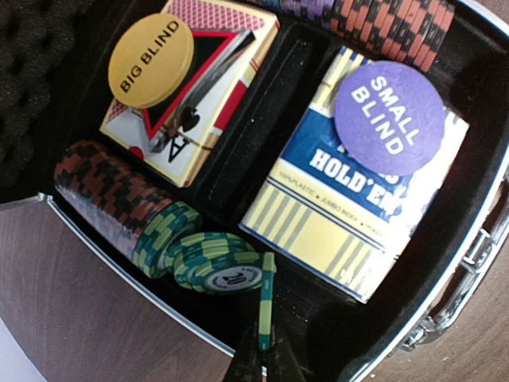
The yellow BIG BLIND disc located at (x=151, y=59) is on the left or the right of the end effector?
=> left
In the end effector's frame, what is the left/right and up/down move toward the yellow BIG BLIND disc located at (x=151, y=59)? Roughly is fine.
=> left: 2 in; up: 4 in
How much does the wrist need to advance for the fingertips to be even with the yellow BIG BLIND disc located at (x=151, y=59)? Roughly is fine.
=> 2 in
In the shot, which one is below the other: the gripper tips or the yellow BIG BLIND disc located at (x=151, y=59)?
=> the gripper tips
